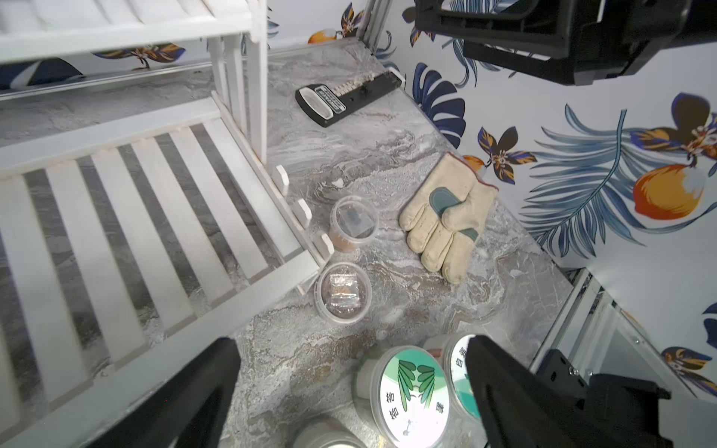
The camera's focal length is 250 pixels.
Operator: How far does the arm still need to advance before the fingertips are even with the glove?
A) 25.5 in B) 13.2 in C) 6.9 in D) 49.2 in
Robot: B
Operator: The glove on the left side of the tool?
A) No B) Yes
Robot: A
